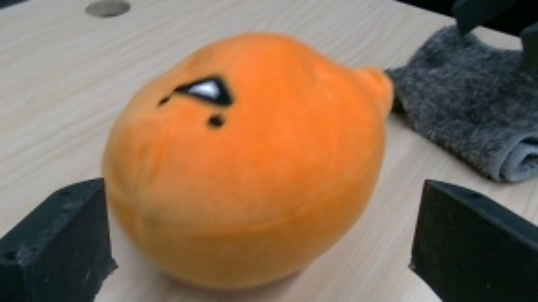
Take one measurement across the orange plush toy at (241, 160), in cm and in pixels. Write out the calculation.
Actual size ≈ 11.0 cm
Edge pixels: (197, 283), (287, 38)
Size in pixels = √((287 − 197)² + (283 − 38)²) = 261 px
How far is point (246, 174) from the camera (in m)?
0.142
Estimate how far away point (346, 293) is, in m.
0.208
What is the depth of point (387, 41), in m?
0.405
